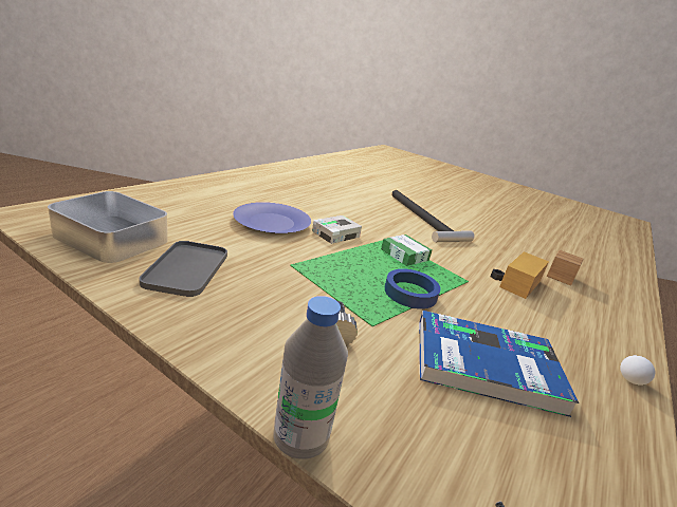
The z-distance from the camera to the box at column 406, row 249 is 33.9 inches.
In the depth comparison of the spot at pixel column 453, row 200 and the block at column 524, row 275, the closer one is the block at column 524, row 275.
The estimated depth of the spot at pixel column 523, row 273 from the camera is 31.6 inches.
